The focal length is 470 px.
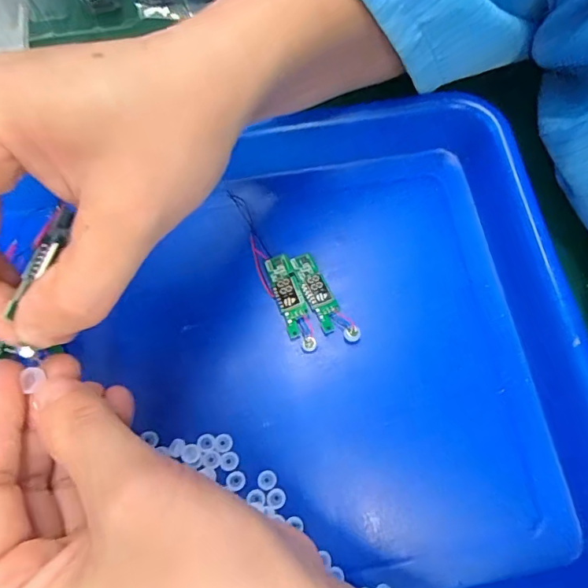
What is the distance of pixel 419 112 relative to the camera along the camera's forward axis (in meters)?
0.245

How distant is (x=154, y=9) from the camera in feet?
0.976

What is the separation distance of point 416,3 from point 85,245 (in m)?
0.165

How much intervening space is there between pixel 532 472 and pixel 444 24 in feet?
0.684

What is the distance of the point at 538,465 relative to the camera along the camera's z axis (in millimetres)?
211

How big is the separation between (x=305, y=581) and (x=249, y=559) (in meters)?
0.016

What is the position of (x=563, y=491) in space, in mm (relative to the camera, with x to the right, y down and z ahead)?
(121, 89, 200)

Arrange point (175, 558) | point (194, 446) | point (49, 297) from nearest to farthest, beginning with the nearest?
1. point (175, 558)
2. point (49, 297)
3. point (194, 446)

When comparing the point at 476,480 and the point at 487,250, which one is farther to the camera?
the point at 487,250

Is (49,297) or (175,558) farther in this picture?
(49,297)

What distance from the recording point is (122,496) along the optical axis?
0.115 meters

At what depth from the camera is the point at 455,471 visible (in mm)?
221

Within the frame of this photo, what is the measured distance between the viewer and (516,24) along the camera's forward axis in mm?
221

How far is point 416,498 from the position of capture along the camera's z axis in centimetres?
21.6

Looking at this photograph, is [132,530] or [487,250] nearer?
[132,530]

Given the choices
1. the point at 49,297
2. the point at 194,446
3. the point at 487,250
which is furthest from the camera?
the point at 487,250

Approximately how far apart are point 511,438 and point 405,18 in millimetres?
199

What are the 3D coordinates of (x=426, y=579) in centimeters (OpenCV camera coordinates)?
(5.6, 12.0, 19.1)

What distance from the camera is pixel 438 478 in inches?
8.70

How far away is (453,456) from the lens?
0.226 meters

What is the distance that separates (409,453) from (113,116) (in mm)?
194

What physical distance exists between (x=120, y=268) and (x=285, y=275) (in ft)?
0.350

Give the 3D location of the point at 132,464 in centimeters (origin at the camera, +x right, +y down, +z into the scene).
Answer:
(-4.1, 4.3, 12.1)
